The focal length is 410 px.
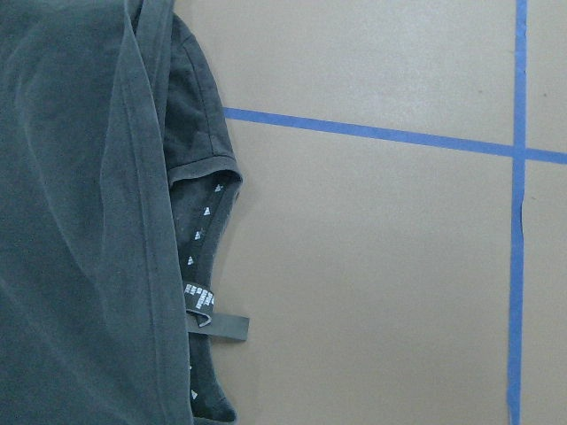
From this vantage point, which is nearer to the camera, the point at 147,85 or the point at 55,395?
the point at 55,395

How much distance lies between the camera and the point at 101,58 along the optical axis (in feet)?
1.152

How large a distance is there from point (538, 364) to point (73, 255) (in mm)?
357

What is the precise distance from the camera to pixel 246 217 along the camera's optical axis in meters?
0.327

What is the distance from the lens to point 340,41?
367mm

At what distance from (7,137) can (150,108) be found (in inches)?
4.99

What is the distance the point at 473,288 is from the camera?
1.017 feet

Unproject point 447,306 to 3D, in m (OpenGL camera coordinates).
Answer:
(0.122, -0.072, -0.307)

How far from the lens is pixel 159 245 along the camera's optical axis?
313 millimetres

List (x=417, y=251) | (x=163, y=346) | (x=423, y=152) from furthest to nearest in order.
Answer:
(x=423, y=152)
(x=417, y=251)
(x=163, y=346)

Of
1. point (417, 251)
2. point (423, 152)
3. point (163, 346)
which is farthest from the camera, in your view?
point (423, 152)

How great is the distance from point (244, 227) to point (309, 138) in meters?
0.093

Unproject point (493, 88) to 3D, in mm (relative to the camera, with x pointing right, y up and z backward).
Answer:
(180, 106, -353)

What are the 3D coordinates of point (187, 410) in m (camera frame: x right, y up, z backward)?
(-0.065, -0.134, -0.275)

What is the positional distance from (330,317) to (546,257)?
174 millimetres

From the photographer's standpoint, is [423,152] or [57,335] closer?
[57,335]

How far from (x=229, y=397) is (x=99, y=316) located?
114 millimetres

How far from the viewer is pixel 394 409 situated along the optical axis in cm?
28.9

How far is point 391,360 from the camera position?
11.70 inches

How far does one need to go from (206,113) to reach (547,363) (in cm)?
32.4

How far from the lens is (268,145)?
1.123 ft

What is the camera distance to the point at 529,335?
11.83 inches
